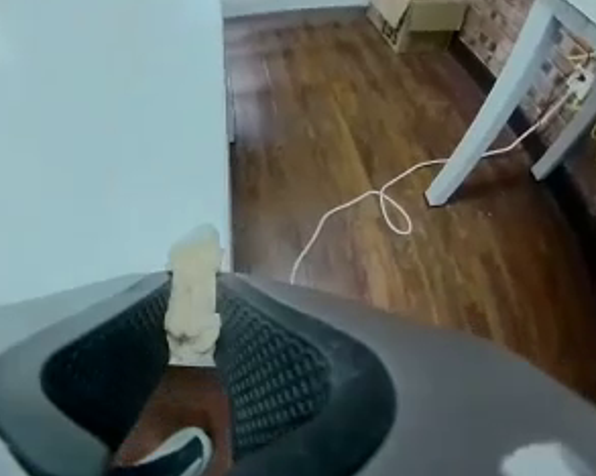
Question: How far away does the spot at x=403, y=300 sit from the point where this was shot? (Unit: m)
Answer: 0.891m

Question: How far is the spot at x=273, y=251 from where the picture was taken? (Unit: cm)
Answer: 91.2cm

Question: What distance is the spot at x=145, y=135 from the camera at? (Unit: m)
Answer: 0.166m

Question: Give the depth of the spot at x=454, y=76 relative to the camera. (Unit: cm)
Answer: 127.0cm

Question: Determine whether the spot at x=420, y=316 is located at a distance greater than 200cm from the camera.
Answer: No

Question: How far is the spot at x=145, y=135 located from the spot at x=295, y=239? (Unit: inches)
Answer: 30.5in

